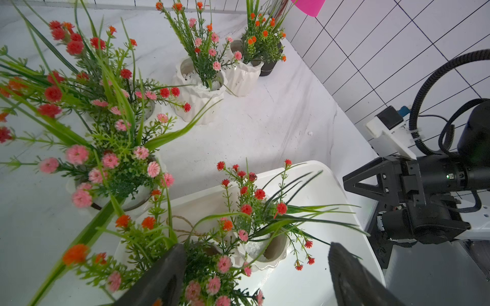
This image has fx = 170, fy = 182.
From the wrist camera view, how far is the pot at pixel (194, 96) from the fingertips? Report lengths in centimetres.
24.5 cm in a straight line.
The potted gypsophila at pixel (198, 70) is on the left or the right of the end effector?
My answer: left.
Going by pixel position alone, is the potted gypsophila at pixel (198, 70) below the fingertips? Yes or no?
No.
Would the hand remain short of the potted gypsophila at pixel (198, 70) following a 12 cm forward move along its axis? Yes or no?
Yes
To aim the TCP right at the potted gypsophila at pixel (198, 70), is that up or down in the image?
Up, as the camera sees it.
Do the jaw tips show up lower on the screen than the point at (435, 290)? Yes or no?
No.
